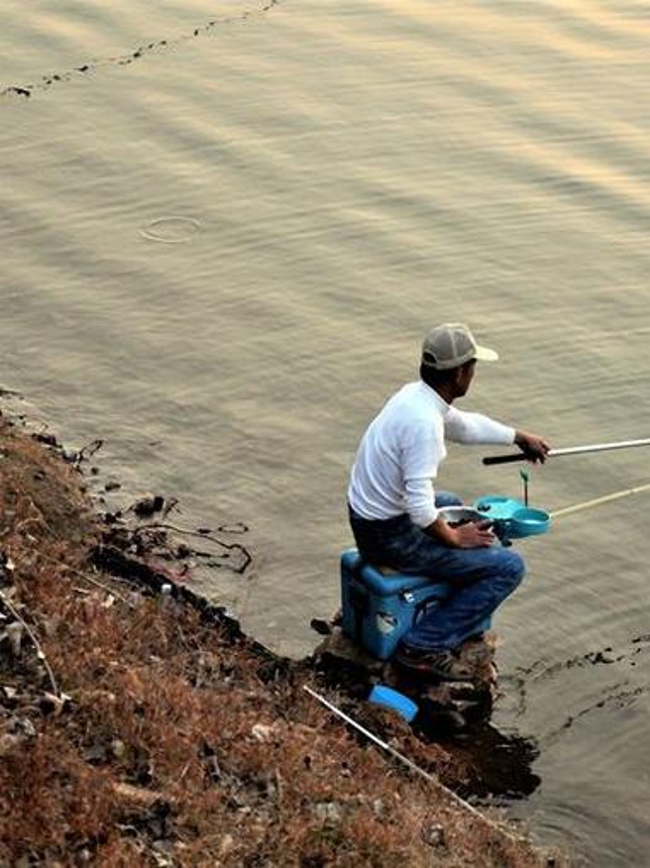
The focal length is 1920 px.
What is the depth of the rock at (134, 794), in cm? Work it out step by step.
Opposite edges: (111, 786), (164, 802)
Real span ≈ 22.1 cm
Span in the image = √((164 - 111)² + (802 - 786)²) = 55 px
Distance from the camera = focal length · real span / span in the image = 1920 · 22.1 / 55 = 771.5 cm
